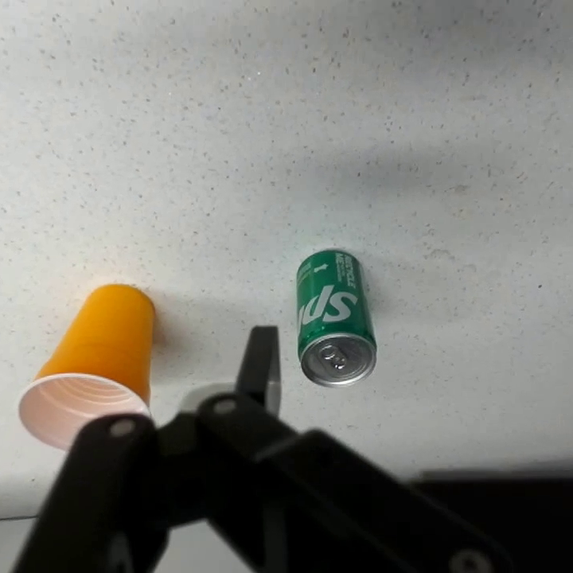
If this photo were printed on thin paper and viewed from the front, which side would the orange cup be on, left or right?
left
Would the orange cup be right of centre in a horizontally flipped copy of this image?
yes
